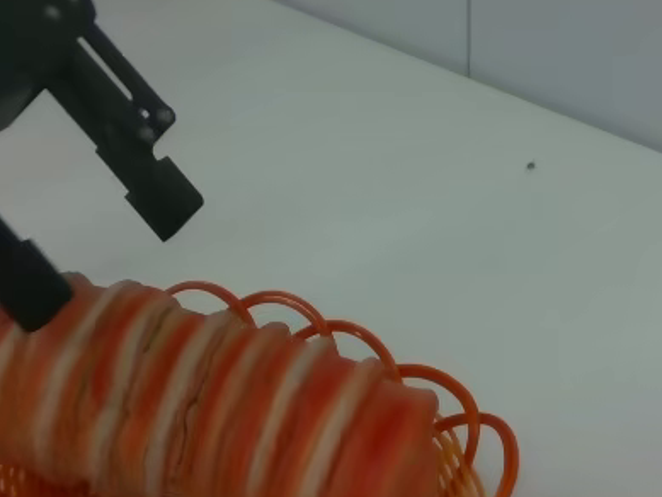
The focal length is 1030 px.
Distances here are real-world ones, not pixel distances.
**What's the spatial distance between point [21, 217] and point [341, 140]? A rough figure will do.**
The actual distance between point [21, 217] and point [341, 140] is close to 0.17 meters.

**Which is the more distant of point [21, 217] and point [247, 434]?**
Of point [21, 217] and point [247, 434], the one farther from the camera is point [21, 217].

**Depth estimate for point [210, 426], please. A rough figure will do.**
By my estimate, point [210, 426] is 0.27 meters from the camera.

**Point [439, 300] closer than point [416, 184]? Yes or no?**
Yes.

**Roughly how far is point [622, 135] from point [210, 426] in the actual scene? A rough figure will do.**
The real-world distance between point [622, 135] and point [210, 426] is approximately 0.35 meters.

